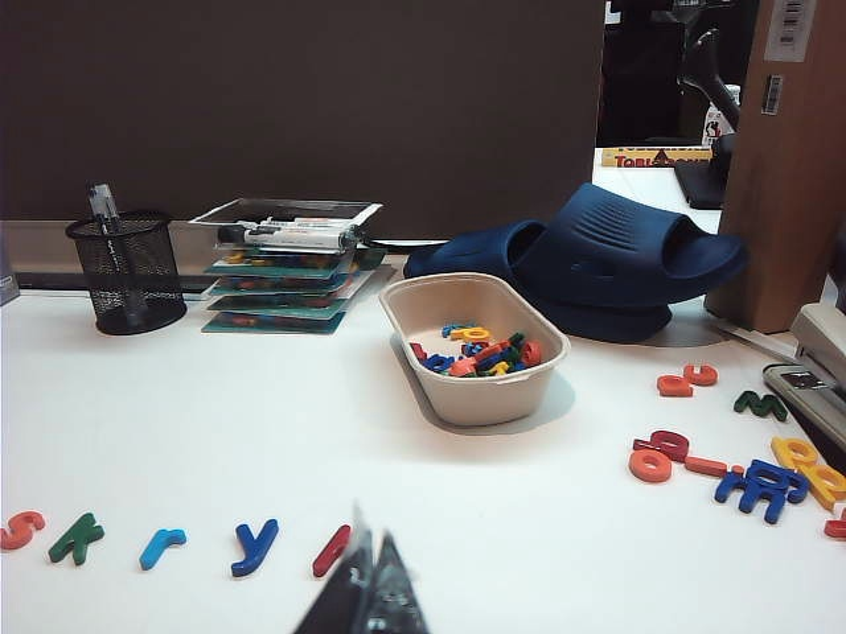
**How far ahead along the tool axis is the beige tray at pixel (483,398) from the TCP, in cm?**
24.2 cm

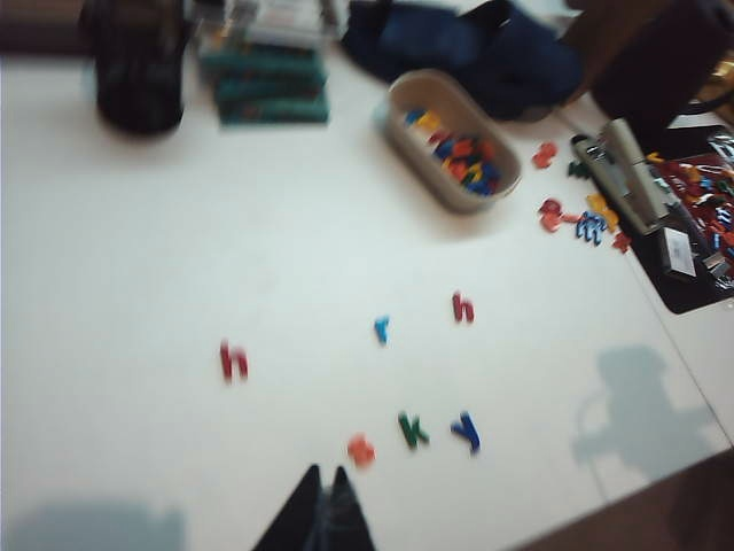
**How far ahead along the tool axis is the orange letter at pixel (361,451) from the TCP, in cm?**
26.4 cm

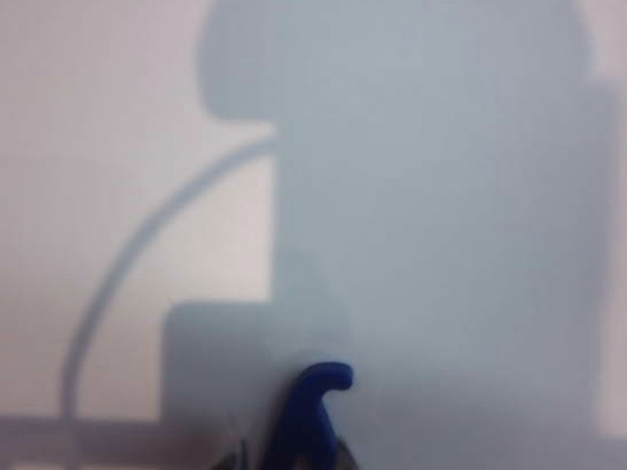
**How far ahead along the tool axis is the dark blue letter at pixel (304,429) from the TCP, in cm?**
1.9 cm

